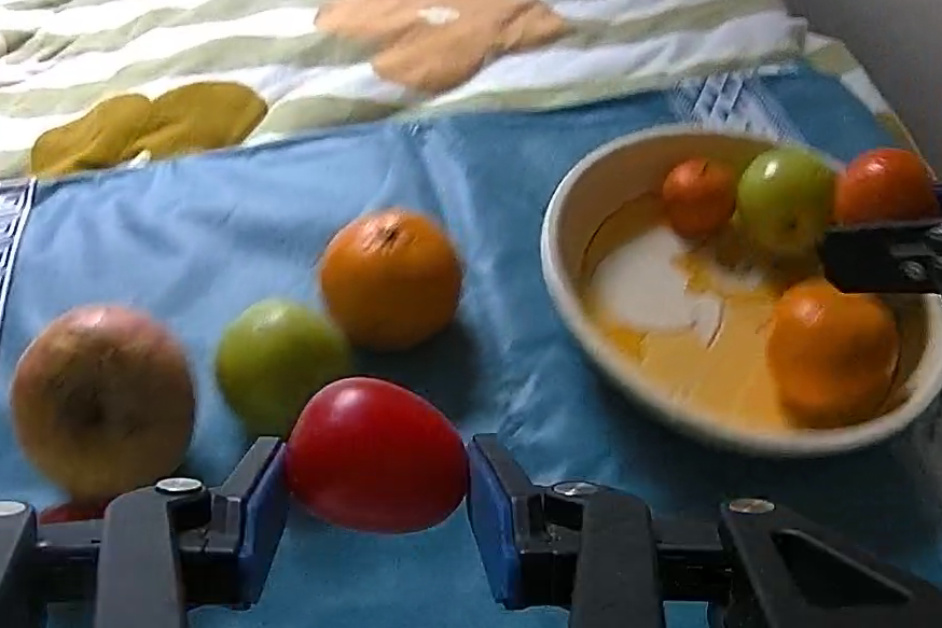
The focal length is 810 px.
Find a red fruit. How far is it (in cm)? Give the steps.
Position in the image: (372, 459)
Opposite edges: (353, 528), (405, 390)
Size in the image = sqrt((405 - 353)**2 + (528 - 390)**2) = 147 px
True size ~ 2.7 cm
Distance from the camera = focal length * true size / size in the image = 810 * 2.7 / 147 = 14.9 cm
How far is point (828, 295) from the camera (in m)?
0.29
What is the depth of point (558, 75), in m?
0.85
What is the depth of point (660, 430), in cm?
30.8
